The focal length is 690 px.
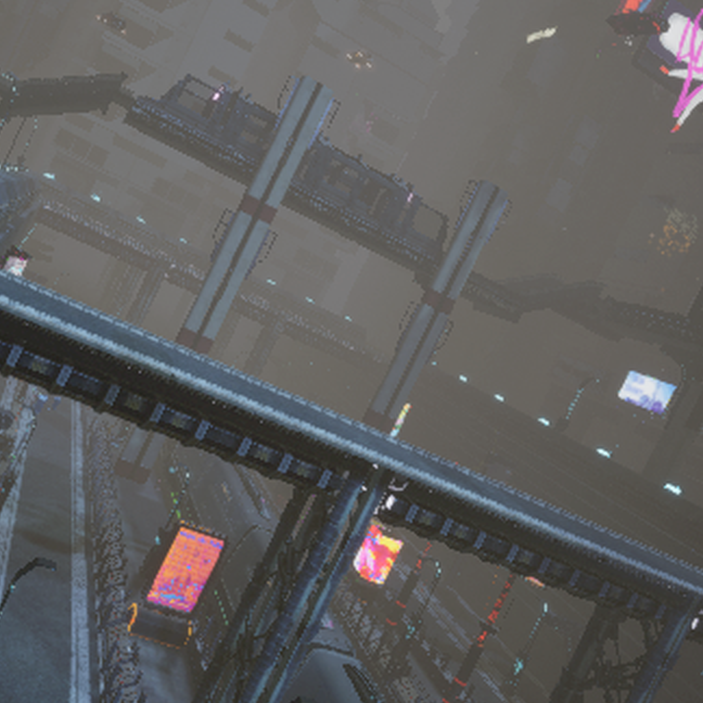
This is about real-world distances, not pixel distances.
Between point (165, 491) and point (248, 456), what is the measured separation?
2965 centimetres

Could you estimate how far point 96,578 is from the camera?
100 feet

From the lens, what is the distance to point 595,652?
99.0 ft

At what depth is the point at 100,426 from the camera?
49.3 meters

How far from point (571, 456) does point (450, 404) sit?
14.4 meters

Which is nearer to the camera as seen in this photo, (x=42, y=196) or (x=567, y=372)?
(x=42, y=196)

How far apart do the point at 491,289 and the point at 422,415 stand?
68.3ft

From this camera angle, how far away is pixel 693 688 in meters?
40.1

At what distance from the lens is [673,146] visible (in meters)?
76.8

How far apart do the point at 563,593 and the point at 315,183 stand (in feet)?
99.4

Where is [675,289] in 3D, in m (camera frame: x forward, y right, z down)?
(69.68, 29.25, -6.31)

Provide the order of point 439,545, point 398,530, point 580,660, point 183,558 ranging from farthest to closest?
point 398,530, point 439,545, point 183,558, point 580,660

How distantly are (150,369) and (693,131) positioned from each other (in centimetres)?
7346

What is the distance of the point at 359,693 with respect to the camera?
2316 centimetres

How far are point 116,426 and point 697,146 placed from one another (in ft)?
206

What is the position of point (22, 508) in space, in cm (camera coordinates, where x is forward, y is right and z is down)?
(3257, -1610, 755)

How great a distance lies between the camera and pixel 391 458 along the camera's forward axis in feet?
72.1

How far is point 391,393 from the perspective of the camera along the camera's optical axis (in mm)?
48141

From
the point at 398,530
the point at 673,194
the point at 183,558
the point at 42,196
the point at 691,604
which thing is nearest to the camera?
the point at 691,604

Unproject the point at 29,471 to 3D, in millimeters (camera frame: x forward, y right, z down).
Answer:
(36519, -17761, 6495)

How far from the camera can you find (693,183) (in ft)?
238

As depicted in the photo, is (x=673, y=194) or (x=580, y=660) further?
(x=673, y=194)

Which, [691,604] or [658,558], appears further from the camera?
[658,558]
